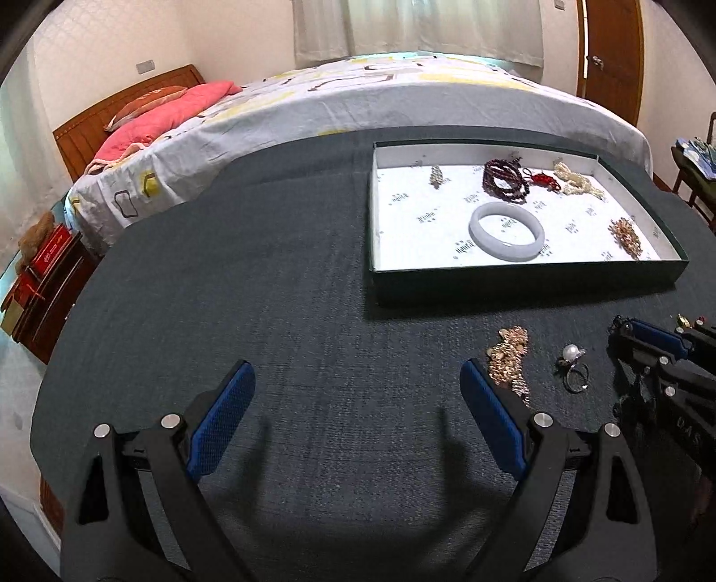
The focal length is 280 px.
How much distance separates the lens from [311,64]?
1356 millimetres

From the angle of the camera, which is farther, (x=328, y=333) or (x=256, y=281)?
(x=256, y=281)

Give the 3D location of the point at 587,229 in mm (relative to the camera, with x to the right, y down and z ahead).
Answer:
(229, -59, 200)

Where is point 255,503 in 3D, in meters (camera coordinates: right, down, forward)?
(-0.056, 0.116, 0.108)

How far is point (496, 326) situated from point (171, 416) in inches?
6.89

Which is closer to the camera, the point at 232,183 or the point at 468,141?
the point at 468,141

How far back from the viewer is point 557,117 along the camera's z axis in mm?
376

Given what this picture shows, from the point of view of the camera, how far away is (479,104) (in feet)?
1.342

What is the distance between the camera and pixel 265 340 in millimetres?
177

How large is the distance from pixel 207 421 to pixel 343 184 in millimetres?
282

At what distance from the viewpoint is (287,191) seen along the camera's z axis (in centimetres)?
30.8

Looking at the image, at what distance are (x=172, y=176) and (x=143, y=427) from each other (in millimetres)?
671

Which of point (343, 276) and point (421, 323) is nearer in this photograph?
point (421, 323)

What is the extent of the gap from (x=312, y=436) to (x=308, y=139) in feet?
1.656

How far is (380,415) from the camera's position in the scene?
0.449 feet

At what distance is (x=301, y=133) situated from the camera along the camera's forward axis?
49.3cm

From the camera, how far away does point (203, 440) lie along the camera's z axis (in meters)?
0.063
